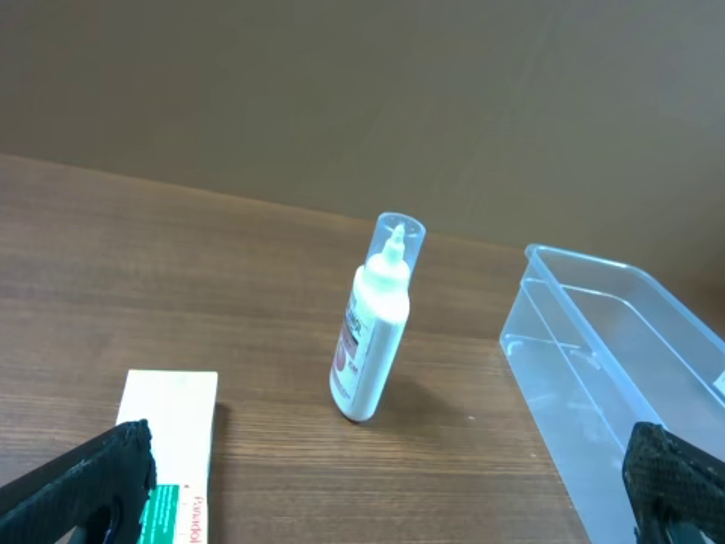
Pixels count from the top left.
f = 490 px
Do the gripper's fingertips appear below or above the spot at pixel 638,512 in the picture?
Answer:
Above.
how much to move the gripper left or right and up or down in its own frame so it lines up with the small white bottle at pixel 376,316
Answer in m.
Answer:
Left by 0.009 m, then down by 0.077 m.
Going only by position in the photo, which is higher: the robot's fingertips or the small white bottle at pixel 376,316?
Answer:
The small white bottle at pixel 376,316.
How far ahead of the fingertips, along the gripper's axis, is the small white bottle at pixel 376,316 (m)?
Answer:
0.176 m.
